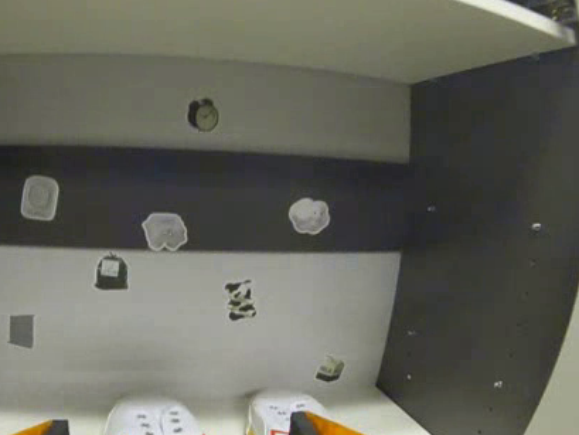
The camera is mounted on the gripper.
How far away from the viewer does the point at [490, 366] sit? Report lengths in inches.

17.5 in.

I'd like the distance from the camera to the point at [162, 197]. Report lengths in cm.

49.7 cm.

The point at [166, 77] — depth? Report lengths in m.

0.473 m.

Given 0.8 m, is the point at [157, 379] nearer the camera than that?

Yes.

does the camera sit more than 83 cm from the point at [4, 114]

No.

